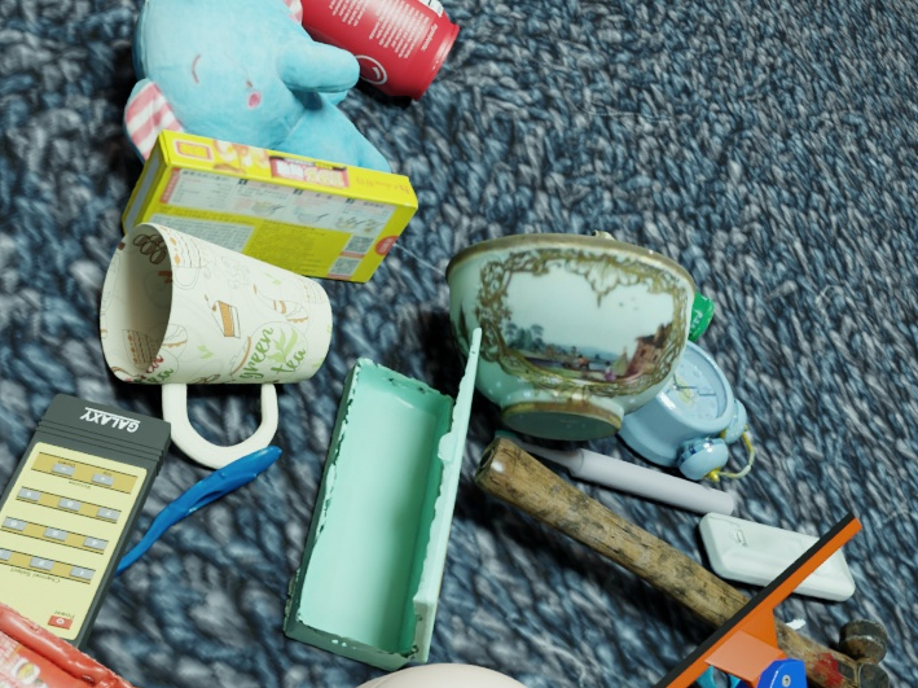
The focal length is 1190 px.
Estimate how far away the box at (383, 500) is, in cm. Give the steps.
Edges: (473, 329), (417, 664)
Real size parallel to the image plane ≈ 18.3 cm
Size in the image = √((473 − 417)² + (664 − 329)²) = 340 px
Depth = focal length × real size / size in the image = 1190 × 18.3 / 340 = 64.0 cm
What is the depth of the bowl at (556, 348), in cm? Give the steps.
Edges: (451, 326), (691, 326)
Real size parallel to the image plane ≈ 14.9 cm
Size in the image = 691 − 451 = 240 px
Depth = focal length × real size / size in the image = 1190 × 14.9 / 240 = 73.9 cm
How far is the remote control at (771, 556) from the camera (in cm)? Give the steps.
Edges: (702, 541), (852, 576)
Real size parallel to the image plane ≈ 10.9 cm
Size in the image = √((852 − 702)² + (576 − 541)²) = 154 px
Depth = focal length × real size / size in the image = 1190 × 10.9 / 154 = 84.2 cm
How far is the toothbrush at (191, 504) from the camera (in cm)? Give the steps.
Edges: (118, 563), (280, 448)
Real size parallel to the image plane ≈ 9.8 cm
Size in the image = √((280 − 118)² + (563 − 448)²) = 199 px
Depth = focal length × real size / size in the image = 1190 × 9.8 / 199 = 58.6 cm
